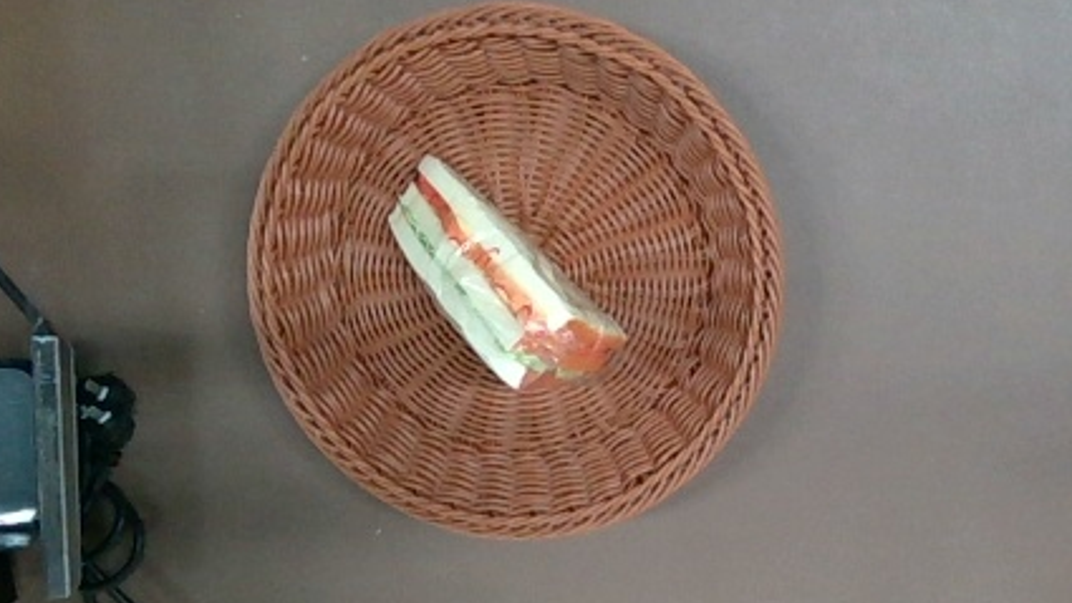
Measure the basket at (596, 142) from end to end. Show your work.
Physical size ≈ 29.3 cm
Edge pixels: (515, 3), (515, 536)
Apparent size = 536 - 3 = 533 px
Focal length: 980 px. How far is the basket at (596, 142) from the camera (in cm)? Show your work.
Depth = focal length × physical size / apparent size = 980 × 29.3 / 533 = 53.9 cm
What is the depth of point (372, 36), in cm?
55.4
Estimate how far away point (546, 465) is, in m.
0.596
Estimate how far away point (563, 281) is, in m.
0.522
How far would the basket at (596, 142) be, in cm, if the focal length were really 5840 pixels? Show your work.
Depth = focal length × physical size / apparent size = 5840 × 29.3 / 533 = 321.0 cm
